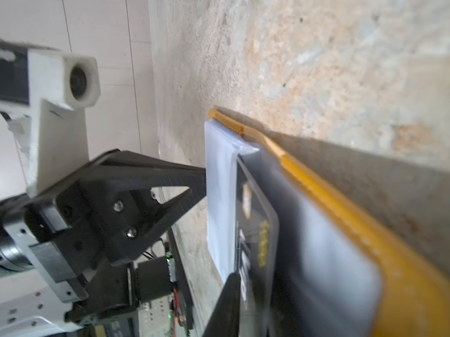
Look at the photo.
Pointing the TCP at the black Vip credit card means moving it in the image up.
